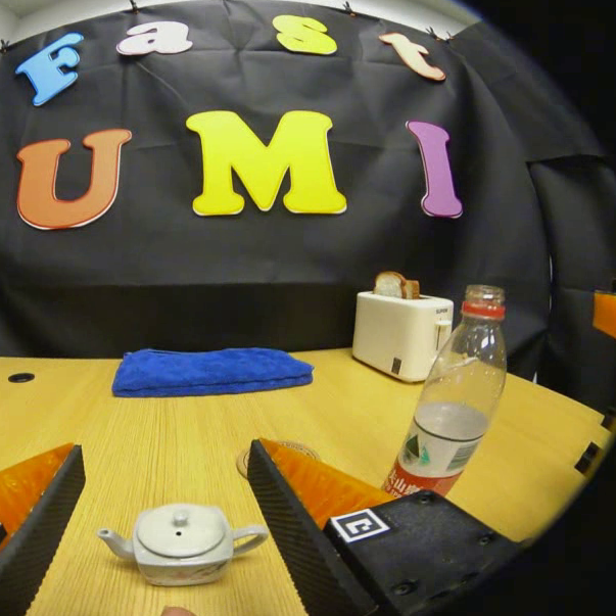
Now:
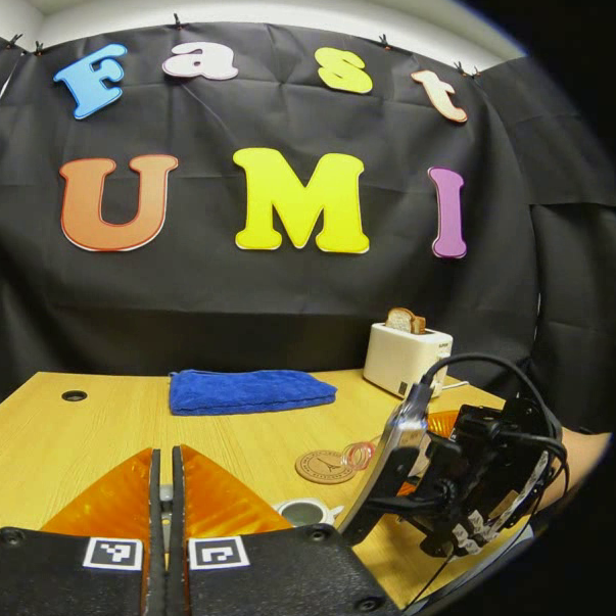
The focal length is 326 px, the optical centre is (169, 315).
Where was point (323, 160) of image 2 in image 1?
[285, 118]
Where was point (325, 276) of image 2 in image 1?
[297, 240]
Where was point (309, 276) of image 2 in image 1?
[278, 240]
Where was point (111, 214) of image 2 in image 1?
[65, 191]
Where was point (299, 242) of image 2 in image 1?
[265, 204]
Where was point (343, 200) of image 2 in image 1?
[311, 157]
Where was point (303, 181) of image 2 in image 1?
[265, 140]
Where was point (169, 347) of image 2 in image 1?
[134, 328]
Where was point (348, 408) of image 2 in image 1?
[328, 390]
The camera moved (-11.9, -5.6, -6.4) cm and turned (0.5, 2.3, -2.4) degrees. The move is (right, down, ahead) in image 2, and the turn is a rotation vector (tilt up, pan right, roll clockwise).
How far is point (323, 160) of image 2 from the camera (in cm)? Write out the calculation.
Match in image 1: (285, 118)
Lens distortion: too large to triangulate
Depth ≈ 66.9 cm
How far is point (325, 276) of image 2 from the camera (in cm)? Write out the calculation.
Match in image 1: (297, 240)
Lens distortion: too large to triangulate
Depth ≈ 70.6 cm
